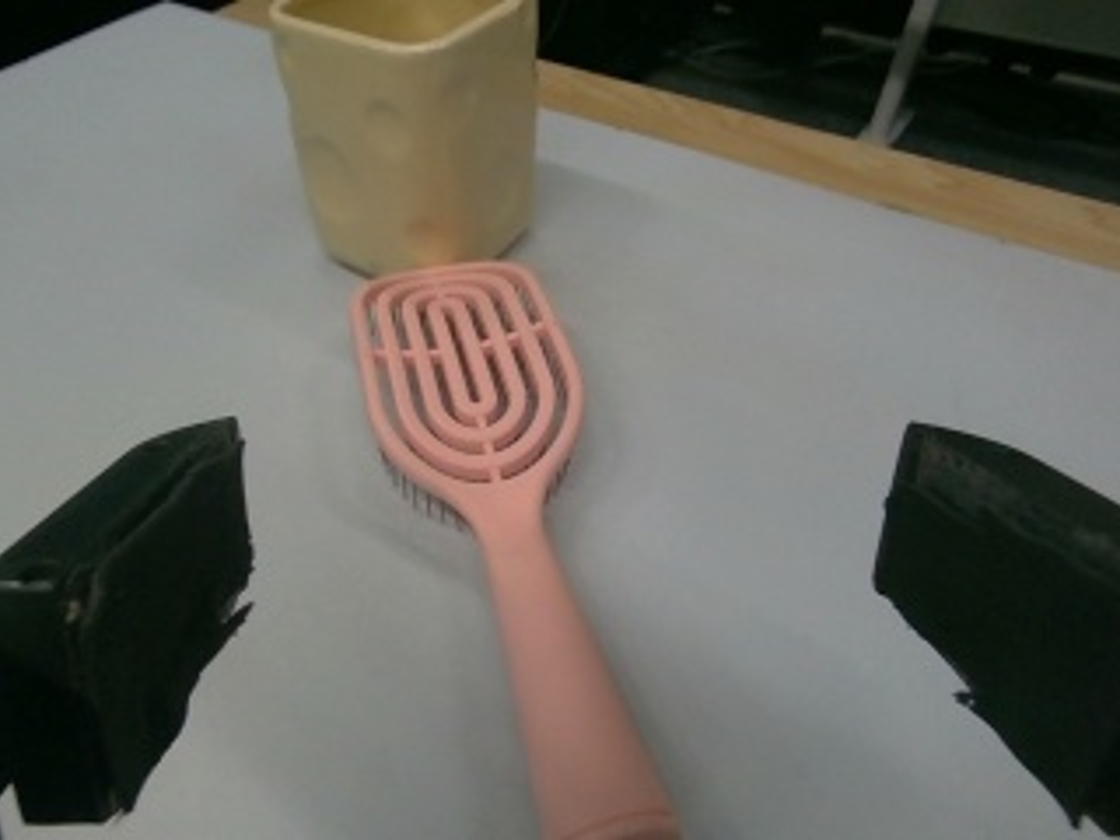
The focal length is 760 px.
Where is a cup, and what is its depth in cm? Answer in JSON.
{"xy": [414, 131], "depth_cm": 27.1}
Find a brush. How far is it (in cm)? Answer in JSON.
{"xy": [481, 400], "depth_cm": 25.4}
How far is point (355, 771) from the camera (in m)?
0.20
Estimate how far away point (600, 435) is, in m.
0.28
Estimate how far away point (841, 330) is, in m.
0.32
